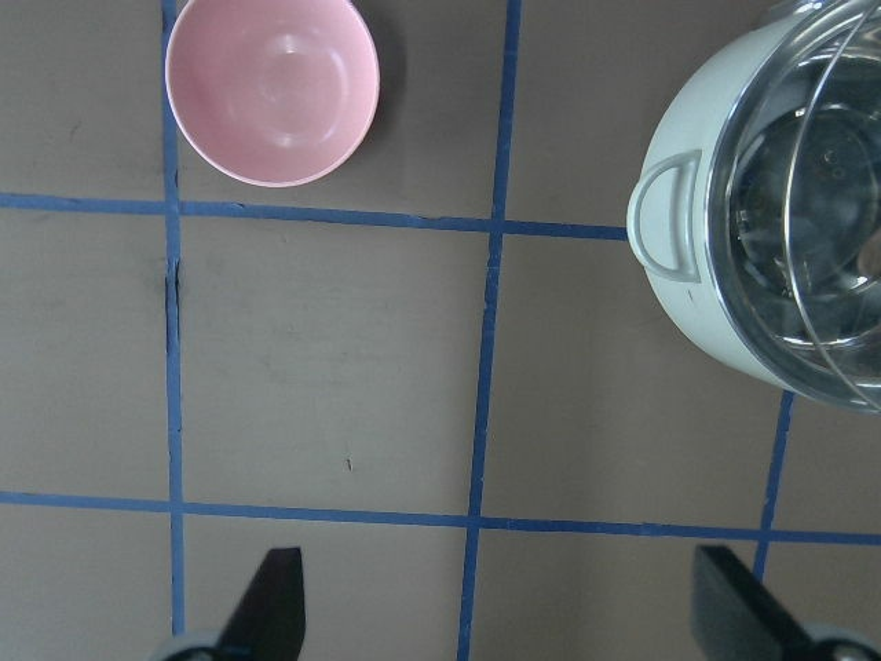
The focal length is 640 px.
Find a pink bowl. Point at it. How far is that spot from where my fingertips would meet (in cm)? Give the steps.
Where the fingertips would meet: at (493, 561), depth ≈ 16.0 cm
Pink bowl: at (273, 79), depth ≈ 44.5 cm
Forward = object depth − fingertip depth = 44.5 − 16.0 = 28.5 cm
Right of the fingertips ≈ -13.3 cm
Down from the fingertips ≈ -23.4 cm
Total distance = √(forward² + right² + down²) = √(28.5² + (-13.3)² + (-23.4)²) = 39.2 cm
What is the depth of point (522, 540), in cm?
52.3
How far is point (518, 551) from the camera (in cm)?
52.4
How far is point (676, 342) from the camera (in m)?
0.493
